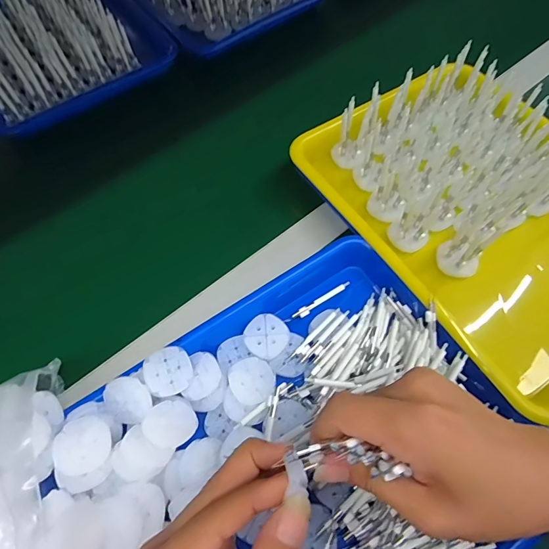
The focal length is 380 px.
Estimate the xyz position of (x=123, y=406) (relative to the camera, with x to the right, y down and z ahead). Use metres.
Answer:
(-0.111, 0.098, 0.283)

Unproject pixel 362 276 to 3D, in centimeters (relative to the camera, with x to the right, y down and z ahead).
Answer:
(8.1, 0.2, 35.0)

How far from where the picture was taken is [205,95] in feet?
2.28

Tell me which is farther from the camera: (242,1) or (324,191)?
(242,1)

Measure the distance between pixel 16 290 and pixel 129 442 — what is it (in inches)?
19.33

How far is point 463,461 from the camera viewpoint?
0.17 metres

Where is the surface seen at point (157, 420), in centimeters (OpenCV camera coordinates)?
(-8.4, 10.5, 27.6)

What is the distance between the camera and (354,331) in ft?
1.04

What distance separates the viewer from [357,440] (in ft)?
0.61

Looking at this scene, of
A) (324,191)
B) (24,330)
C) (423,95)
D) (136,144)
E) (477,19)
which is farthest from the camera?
(477,19)

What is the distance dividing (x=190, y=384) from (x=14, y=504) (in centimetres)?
12.5

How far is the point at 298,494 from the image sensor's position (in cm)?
18.7

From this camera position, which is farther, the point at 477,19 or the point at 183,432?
the point at 477,19

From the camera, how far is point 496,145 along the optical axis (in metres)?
0.41

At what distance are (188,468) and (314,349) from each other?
128 millimetres

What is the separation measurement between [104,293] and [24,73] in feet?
1.24

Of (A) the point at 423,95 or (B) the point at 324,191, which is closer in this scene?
(B) the point at 324,191

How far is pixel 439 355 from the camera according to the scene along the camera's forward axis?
0.30 metres

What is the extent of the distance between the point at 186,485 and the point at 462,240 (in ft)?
0.98

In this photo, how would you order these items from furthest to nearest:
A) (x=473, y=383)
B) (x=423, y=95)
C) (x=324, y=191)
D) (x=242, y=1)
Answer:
(x=242, y=1), (x=423, y=95), (x=324, y=191), (x=473, y=383)

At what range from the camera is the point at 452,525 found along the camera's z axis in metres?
0.18

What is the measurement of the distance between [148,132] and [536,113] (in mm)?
605

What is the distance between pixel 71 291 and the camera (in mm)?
687
